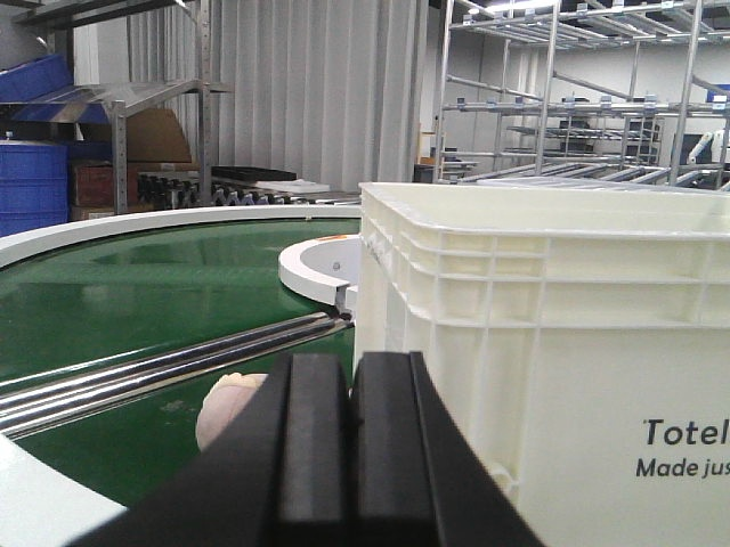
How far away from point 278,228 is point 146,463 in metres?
1.123

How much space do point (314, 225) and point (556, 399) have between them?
1.381 m

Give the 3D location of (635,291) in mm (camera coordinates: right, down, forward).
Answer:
(144, 22, 287)

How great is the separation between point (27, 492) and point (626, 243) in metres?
0.375

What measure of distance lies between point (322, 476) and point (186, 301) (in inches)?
32.50

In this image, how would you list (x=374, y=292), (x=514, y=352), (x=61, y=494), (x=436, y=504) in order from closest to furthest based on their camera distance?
1. (x=436, y=504)
2. (x=514, y=352)
3. (x=61, y=494)
4. (x=374, y=292)

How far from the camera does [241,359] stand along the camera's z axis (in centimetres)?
65.3

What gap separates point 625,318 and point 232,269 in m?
0.868

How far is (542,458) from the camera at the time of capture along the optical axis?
0.300 metres

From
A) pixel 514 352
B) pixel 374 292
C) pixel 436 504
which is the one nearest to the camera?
pixel 436 504

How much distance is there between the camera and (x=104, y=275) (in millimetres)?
992

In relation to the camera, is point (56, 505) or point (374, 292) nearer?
point (56, 505)

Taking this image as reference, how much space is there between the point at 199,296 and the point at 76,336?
0.219 m

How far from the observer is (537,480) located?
0.992 ft

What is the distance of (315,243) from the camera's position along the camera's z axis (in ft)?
3.754

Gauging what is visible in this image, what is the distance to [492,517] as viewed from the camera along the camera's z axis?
0.230 feet

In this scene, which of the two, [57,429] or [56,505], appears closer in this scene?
[56,505]

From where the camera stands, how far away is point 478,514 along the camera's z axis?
7.1 cm

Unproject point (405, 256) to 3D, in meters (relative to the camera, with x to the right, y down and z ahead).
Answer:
(0.031, 0.005, 0.325)

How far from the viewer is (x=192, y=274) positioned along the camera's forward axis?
3.360 ft

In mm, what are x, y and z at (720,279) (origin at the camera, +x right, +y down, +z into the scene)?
(185, 16, 285)

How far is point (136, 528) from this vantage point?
0.065 m

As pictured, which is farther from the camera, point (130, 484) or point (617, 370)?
point (130, 484)
